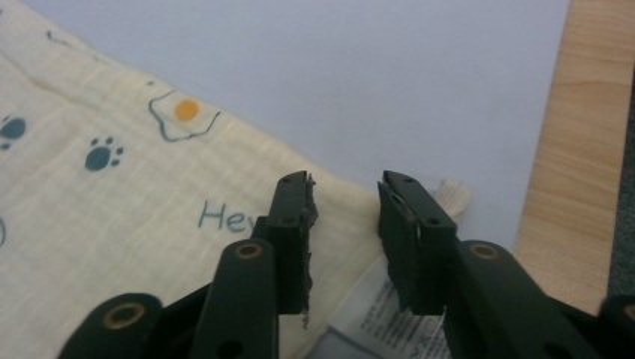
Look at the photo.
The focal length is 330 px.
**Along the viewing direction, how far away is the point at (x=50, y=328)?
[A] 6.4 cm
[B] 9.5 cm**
B

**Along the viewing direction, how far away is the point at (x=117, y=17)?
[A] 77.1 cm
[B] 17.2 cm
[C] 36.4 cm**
B

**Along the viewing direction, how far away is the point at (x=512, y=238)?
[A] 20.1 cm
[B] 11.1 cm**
B

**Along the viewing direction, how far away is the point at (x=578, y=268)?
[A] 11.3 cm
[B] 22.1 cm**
A

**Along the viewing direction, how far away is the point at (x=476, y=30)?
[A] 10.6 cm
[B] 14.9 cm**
B

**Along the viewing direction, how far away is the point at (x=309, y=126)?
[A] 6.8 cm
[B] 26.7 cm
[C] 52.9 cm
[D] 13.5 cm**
D

